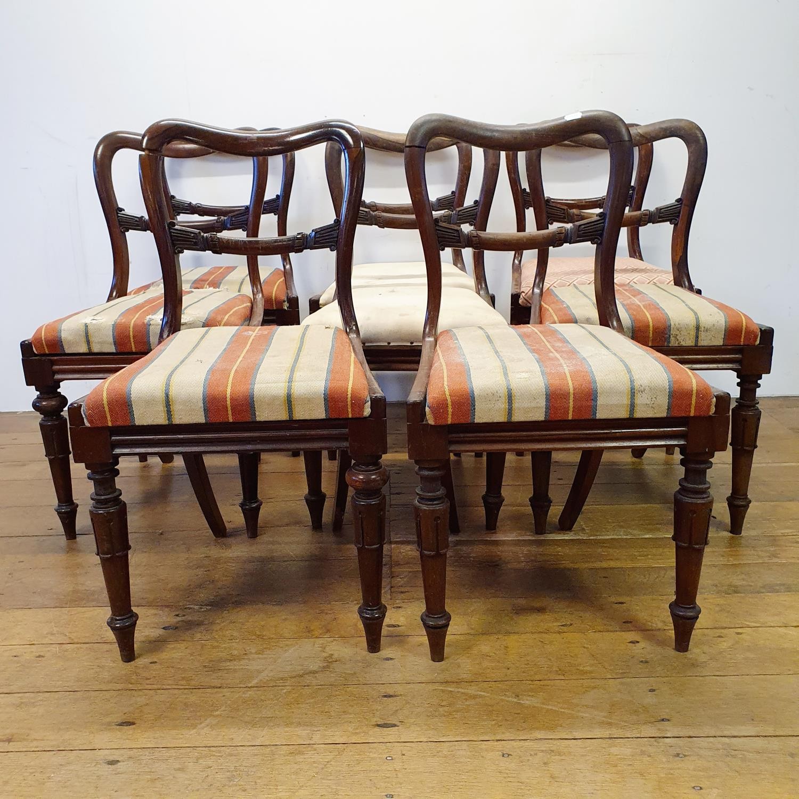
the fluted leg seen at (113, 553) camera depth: 1.72 meters
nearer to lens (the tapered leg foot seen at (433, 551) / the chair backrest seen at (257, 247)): the tapered leg foot
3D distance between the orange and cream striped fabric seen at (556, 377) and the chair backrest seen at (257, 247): 0.65 meters
